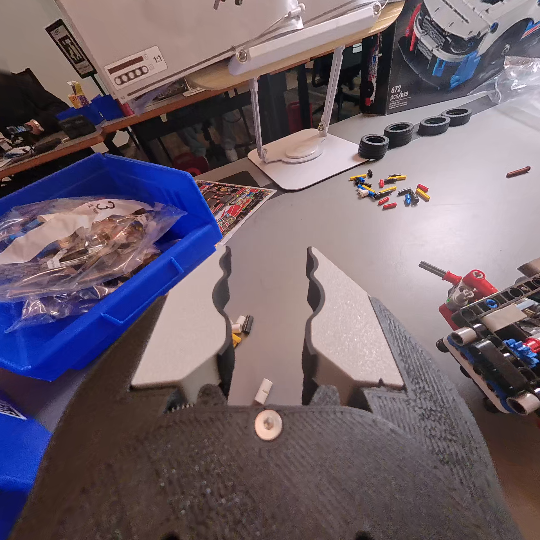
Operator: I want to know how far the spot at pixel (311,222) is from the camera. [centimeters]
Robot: Roughly 29.9 cm.
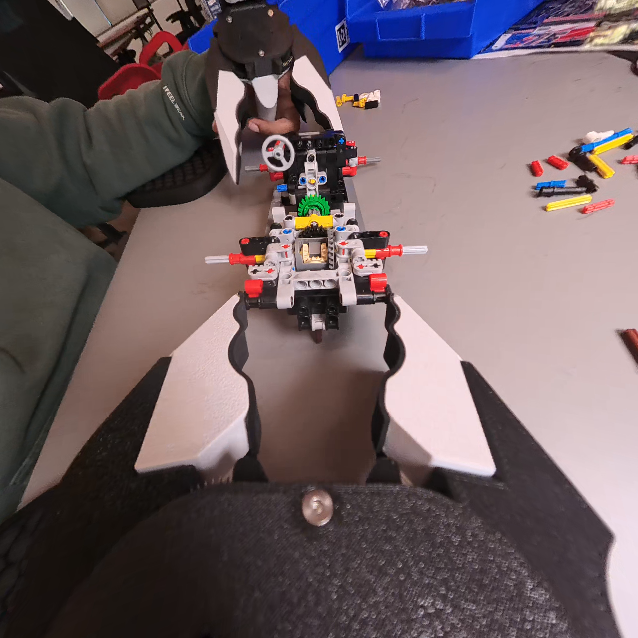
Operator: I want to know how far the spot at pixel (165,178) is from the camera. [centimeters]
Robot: Roughly 38.4 cm.
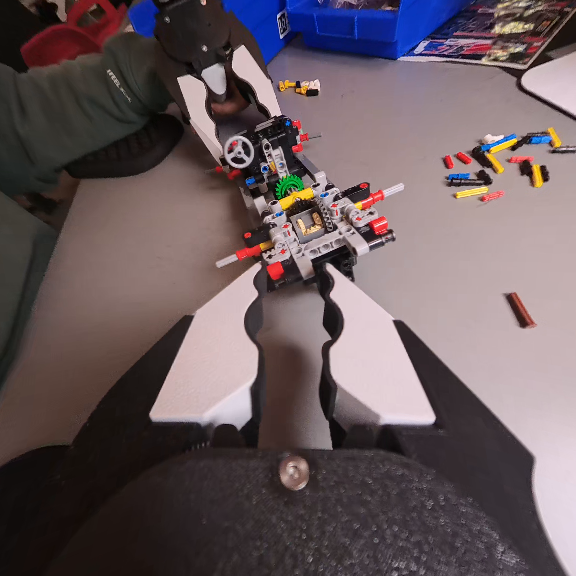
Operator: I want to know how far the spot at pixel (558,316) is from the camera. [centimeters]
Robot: Roughly 15.4 cm.
